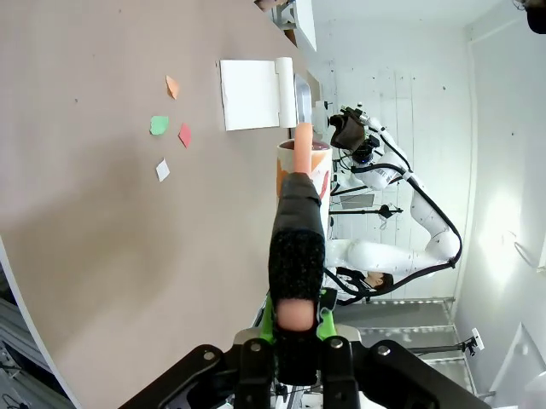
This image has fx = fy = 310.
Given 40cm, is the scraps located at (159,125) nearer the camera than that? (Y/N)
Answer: Y.
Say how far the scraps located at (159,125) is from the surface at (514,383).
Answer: About 342cm.
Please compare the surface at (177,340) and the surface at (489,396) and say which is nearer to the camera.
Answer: The surface at (177,340) is the nearer one.
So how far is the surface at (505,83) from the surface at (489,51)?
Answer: About 53cm apart.
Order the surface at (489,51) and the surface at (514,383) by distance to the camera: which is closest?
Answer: Going with the surface at (514,383).
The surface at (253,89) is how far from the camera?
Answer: Close to 43cm.
